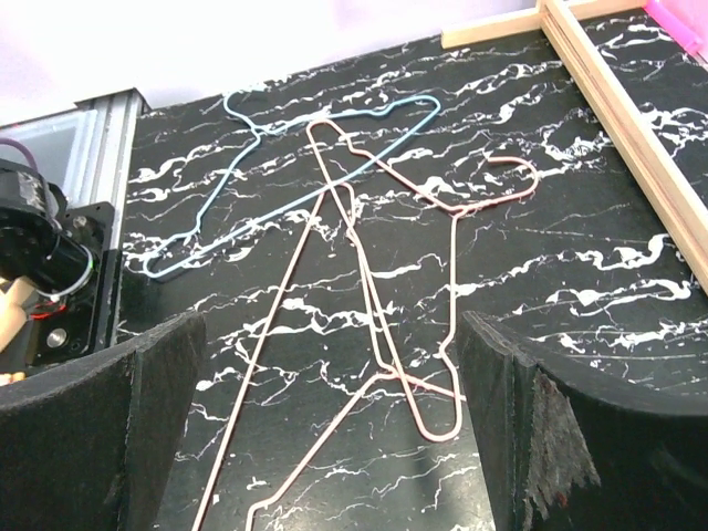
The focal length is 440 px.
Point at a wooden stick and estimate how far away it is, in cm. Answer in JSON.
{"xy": [675, 199], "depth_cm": 38.4}
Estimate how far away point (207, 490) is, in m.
0.349
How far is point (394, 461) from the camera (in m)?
0.344
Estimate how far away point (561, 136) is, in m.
0.480
